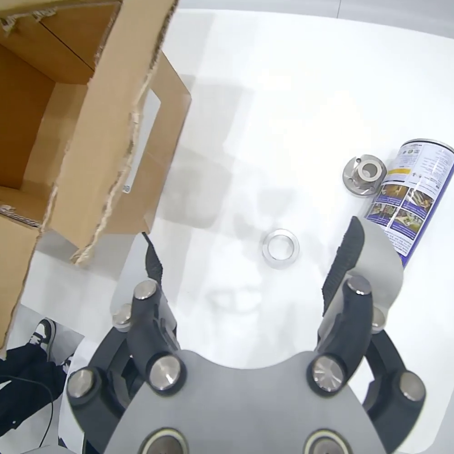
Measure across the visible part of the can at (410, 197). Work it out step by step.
True span ≈ 6.1 cm
Opposite edges: (382, 183), (434, 210)
Span in the image = sqrt((434 - 382)^2 + (210 - 183)^2) = 59 px
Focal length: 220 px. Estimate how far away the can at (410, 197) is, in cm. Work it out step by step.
Depth = focal length * true span / span in the image = 220 * 6.1 / 59 = 22.7 cm
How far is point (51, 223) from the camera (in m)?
0.197
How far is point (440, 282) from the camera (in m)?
0.272
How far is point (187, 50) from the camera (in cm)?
35.8
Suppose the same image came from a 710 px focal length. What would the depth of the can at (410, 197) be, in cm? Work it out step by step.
Depth = focal length * true span / span in the image = 710 * 6.1 / 59 = 73.4 cm
